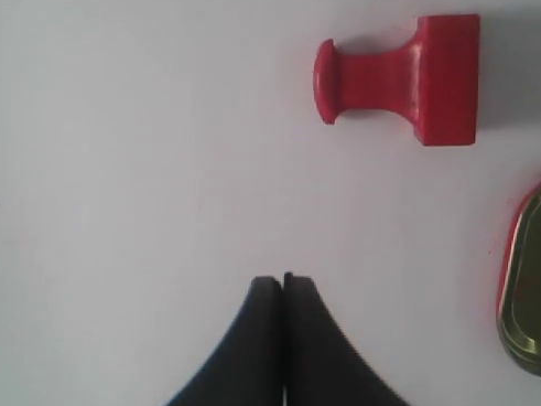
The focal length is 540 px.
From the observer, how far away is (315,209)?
0.202 metres

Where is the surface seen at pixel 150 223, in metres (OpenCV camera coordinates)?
(-0.044, 0.007, 0.200)

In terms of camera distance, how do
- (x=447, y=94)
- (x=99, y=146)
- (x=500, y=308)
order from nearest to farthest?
1. (x=447, y=94)
2. (x=99, y=146)
3. (x=500, y=308)

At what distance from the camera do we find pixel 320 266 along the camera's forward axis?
0.208 metres

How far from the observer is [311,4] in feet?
0.597

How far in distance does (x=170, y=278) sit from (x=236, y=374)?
131 mm

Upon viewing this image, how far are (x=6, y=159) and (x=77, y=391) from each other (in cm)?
9.3

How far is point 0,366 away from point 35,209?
65mm

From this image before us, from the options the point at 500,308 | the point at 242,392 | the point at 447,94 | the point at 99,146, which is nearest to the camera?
the point at 242,392

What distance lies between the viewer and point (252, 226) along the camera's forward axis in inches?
7.98

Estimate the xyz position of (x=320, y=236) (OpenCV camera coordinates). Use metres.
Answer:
(0.019, 0.013, 0.205)

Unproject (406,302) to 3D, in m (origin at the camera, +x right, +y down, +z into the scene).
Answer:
(0.053, 0.039, 0.214)

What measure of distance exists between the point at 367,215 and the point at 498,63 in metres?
0.071

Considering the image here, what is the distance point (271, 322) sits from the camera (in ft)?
0.311

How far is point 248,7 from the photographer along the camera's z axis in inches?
7.14

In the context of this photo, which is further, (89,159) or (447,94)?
(89,159)

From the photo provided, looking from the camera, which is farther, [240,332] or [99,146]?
[99,146]

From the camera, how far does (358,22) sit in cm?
18.4

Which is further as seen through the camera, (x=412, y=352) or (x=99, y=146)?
(x=412, y=352)

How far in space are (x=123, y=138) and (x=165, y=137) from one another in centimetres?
1.5

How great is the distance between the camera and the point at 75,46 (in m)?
0.183

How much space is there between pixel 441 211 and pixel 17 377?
0.173 m

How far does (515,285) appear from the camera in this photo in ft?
0.695
